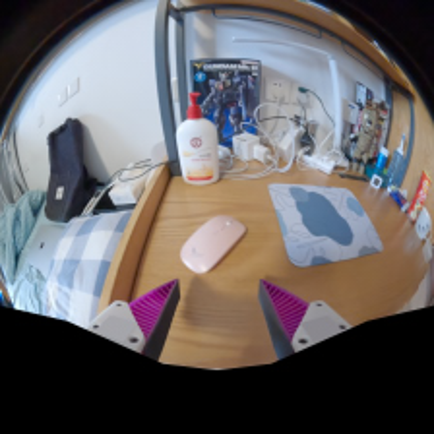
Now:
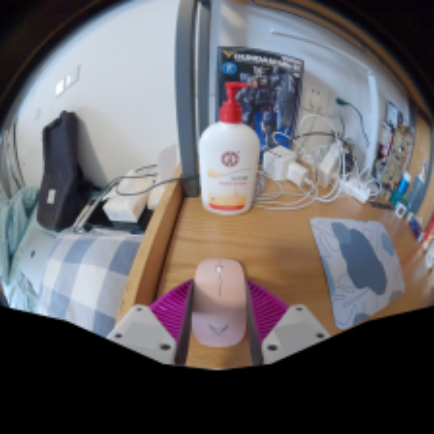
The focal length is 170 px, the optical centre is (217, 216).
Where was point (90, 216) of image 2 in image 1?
[96, 204]
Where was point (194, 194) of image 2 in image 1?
[178, 173]
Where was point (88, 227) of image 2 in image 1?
[95, 212]
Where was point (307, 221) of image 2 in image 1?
[265, 186]
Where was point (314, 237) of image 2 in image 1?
[271, 196]
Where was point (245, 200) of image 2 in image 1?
[212, 172]
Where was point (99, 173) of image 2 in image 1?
[102, 170]
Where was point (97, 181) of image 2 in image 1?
[101, 177]
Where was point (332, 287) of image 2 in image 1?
[285, 231]
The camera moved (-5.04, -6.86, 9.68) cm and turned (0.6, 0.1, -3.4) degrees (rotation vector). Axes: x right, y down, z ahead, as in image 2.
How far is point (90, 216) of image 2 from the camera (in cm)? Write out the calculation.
Match in image 1: (96, 204)
Lens distortion: too large to triangulate
Estimated depth ≈ 45.7 cm
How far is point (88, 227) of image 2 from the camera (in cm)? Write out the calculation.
Match in image 1: (95, 212)
Lens distortion: too large to triangulate
Estimated depth ≈ 43.2 cm
